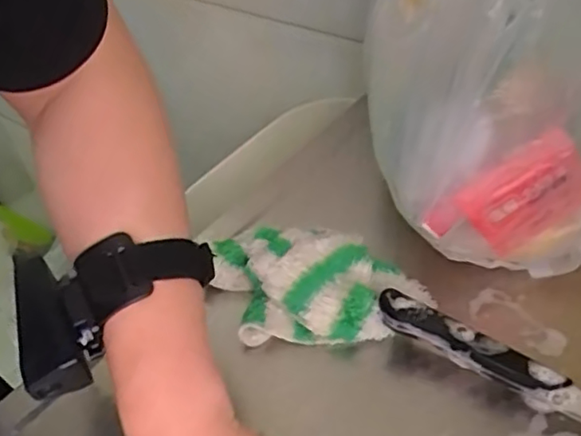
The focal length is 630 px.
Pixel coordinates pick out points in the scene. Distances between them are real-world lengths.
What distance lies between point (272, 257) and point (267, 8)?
0.404m

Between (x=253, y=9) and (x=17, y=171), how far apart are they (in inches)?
46.10

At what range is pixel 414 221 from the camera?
1.283 feet

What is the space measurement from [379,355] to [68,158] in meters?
0.215

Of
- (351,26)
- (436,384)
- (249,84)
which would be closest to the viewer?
(436,384)

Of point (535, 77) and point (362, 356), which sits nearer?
point (535, 77)

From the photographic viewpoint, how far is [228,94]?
87.0 cm

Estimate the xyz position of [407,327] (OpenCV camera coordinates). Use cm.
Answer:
(6.8, 6.4, 36.2)

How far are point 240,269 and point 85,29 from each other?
0.183m

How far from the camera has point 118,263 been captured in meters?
0.306

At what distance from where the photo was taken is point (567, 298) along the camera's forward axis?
0.427 m

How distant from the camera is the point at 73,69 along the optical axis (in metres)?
0.317

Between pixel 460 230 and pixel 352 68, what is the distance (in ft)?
1.152

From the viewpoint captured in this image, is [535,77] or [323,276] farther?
[323,276]

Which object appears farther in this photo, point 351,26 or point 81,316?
point 351,26

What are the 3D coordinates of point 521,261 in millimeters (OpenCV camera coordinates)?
(149, 28, 403)

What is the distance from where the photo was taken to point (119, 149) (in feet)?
1.081

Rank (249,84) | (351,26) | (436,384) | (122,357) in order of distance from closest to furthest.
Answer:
(122,357) → (436,384) → (351,26) → (249,84)

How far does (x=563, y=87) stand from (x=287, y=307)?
20.3cm

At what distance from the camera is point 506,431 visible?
33.7 centimetres

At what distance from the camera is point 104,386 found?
1.493ft

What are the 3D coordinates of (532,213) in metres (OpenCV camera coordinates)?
(0.145, -0.003, 0.375)

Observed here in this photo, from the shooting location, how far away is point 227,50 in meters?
0.813
